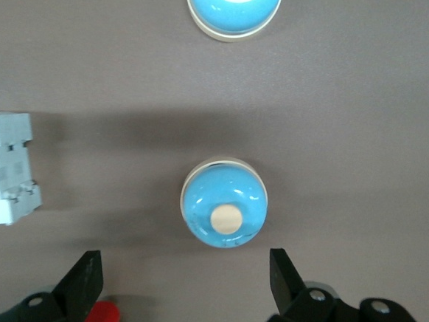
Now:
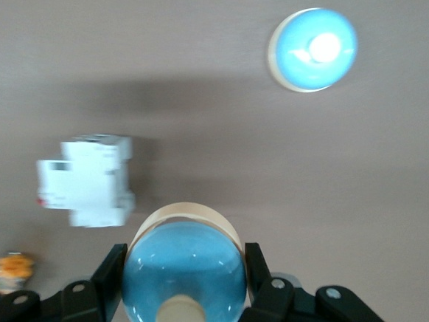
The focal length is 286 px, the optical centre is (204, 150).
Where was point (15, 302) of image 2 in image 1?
on the gripper
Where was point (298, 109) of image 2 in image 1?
[229, 64]
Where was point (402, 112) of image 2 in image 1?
[354, 59]
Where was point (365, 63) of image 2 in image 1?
[303, 2]
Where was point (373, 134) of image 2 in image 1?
[324, 89]
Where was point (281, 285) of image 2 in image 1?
on the gripper
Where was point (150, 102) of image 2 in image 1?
[49, 67]
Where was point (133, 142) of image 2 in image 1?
[31, 120]
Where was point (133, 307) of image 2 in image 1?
moved
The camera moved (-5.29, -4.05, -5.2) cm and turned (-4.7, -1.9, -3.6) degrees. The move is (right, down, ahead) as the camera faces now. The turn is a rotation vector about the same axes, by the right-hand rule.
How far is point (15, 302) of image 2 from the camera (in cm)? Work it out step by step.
Match in image 1: it moves with the camera, so can't triangulate
Depth ≈ 10.0 cm
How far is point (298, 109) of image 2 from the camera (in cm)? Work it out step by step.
Match in image 1: (229, 64)
Lens distortion: small
Without the rotation = (229, 64) rotated by (4.7, 1.9, 3.6) degrees = (246, 39)
Shift in y = 39 − 109 = -70 px
Pixels from centre = 39 − 150 = -111 px
Depth = (focal length × move down − pixels from centre × move ahead) / shift = (286 × (-4.05) − (-111) × (-5.2)) / (-70) = (-1158.3 − 577.2) / (-70) = -1735.5 / (-70) = 24.8 cm
